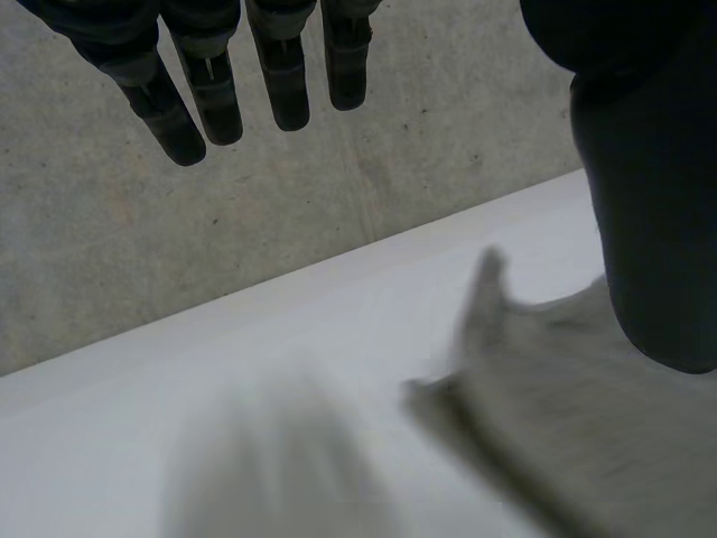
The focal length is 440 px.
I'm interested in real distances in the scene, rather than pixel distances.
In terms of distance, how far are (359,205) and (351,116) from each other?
125 millimetres

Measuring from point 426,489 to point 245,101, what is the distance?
19.77 inches

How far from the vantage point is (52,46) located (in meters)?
0.480

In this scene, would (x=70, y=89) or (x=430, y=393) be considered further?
(x=70, y=89)

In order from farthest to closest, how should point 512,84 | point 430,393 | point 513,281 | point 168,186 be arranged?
point 512,84
point 168,186
point 513,281
point 430,393

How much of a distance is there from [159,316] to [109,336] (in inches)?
2.43

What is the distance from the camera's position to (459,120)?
68.0 centimetres

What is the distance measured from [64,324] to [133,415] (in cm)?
22.4

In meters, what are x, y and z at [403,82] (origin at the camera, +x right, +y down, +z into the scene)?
(0.064, -0.277, 0.638)

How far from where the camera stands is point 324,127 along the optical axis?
1.978ft

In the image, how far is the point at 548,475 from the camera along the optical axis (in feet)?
0.714

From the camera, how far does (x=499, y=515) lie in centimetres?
20.6

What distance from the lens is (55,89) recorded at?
486mm

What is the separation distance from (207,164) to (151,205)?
85mm

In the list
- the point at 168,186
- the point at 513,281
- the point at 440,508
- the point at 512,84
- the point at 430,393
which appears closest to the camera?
the point at 440,508

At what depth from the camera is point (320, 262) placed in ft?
2.010

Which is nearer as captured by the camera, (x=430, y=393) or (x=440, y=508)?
(x=440, y=508)

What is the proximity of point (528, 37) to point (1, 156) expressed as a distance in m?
0.750

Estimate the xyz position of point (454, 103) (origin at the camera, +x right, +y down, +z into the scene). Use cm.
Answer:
(14.5, -26.0, 67.3)

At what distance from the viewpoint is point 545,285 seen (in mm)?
406

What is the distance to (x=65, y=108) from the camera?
1.613 ft

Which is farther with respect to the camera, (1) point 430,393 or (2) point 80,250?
(2) point 80,250

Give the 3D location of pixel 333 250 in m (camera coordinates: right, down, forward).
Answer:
(-0.037, -0.032, 0.629)
